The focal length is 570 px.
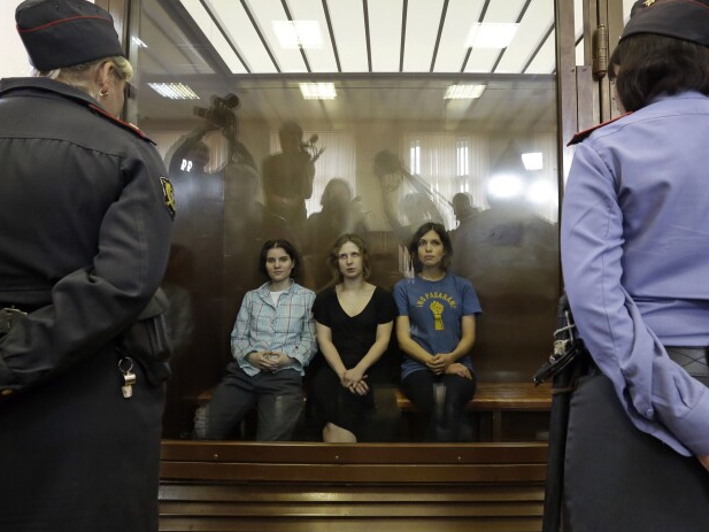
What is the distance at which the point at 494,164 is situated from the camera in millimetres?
2607

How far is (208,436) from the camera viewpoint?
6.76 ft

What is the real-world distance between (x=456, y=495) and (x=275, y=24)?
1914 mm

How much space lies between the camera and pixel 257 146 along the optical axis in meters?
2.60

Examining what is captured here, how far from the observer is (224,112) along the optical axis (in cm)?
249

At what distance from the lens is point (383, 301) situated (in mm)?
2496

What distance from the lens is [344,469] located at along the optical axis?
1900 mm

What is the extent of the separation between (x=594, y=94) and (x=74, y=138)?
149cm

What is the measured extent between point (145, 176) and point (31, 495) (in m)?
0.59

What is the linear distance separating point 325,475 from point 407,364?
65 cm

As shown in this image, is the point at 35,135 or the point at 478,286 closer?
the point at 35,135

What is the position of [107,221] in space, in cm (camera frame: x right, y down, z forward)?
(-44, -8, 105)

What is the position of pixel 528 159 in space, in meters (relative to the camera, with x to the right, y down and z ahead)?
(0.75, -0.46, 2.44)

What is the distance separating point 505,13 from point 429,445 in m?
1.63

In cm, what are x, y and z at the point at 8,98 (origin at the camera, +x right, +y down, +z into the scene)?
(-66, -32, 111)

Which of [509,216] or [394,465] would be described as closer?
[394,465]

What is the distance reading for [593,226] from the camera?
96 centimetres

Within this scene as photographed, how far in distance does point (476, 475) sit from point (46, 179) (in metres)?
1.52

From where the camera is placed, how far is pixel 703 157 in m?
0.93

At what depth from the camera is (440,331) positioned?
2.45 meters

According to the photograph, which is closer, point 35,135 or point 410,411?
point 35,135

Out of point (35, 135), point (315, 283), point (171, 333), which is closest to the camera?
point (35, 135)

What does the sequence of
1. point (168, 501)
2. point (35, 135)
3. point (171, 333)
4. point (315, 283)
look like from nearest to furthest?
point (35, 135) → point (168, 501) → point (171, 333) → point (315, 283)
